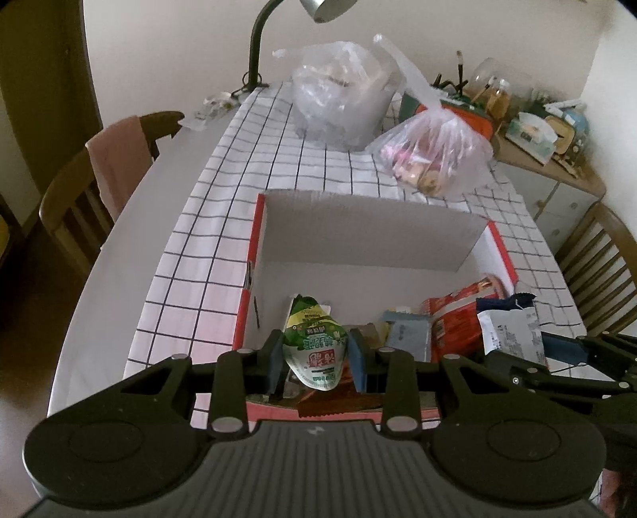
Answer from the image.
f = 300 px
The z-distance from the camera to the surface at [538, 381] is 11.9 centimetres.
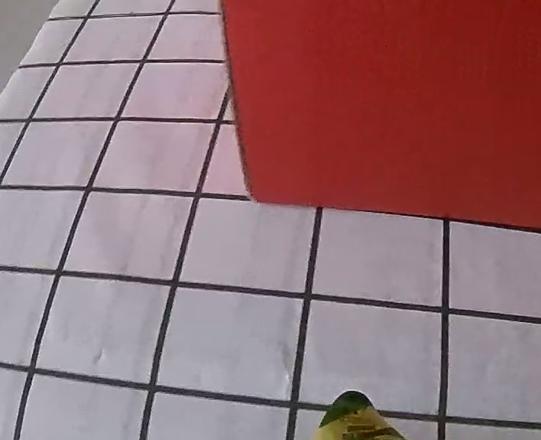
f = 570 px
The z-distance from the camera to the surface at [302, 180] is 19.8 centimetres.
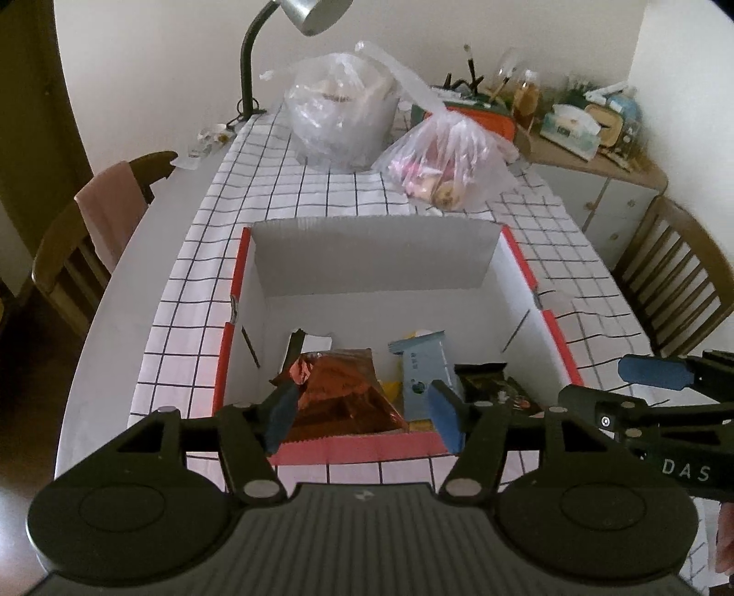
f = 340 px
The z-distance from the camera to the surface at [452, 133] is 46.6 centimetres.
